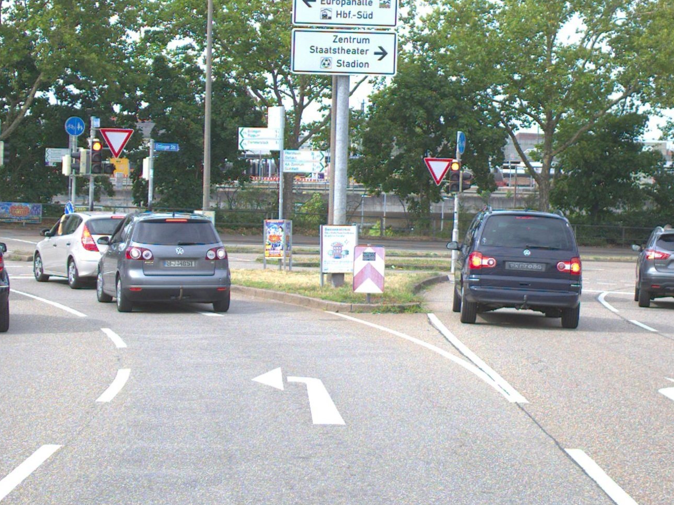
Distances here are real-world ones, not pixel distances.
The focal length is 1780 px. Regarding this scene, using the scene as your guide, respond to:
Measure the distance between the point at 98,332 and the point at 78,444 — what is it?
10.5 meters

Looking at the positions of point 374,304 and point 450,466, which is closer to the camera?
point 450,466

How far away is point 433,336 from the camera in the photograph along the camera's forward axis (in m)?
23.1

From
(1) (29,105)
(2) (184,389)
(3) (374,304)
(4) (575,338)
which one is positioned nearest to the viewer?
(2) (184,389)

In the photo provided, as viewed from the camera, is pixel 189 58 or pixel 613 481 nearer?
pixel 613 481

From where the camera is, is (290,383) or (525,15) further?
(525,15)

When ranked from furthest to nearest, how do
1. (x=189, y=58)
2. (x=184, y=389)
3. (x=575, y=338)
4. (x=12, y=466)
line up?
(x=189, y=58) > (x=575, y=338) > (x=184, y=389) > (x=12, y=466)

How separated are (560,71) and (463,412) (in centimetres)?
5958

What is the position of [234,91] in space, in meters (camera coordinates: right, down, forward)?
(-3.93, -6.12, 68.30)

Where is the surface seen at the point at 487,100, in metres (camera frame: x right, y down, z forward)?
(6.07, -6.11, 72.08)

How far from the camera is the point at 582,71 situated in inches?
2829

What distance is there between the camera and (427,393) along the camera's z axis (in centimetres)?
1567

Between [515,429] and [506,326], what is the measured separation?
1299 centimetres

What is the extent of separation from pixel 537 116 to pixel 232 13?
603 inches

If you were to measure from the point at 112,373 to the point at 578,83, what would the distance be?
5779cm

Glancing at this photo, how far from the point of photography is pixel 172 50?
71.4 m

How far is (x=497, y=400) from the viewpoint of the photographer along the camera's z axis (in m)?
15.0

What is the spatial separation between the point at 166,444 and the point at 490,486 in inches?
98.6

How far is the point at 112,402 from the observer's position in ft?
47.0

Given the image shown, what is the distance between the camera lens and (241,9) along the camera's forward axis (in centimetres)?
6557

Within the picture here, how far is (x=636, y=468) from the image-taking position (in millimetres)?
11206

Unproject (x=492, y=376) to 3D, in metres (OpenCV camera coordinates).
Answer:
(1.52, 1.20, 17.32)

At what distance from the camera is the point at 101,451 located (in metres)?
11.4
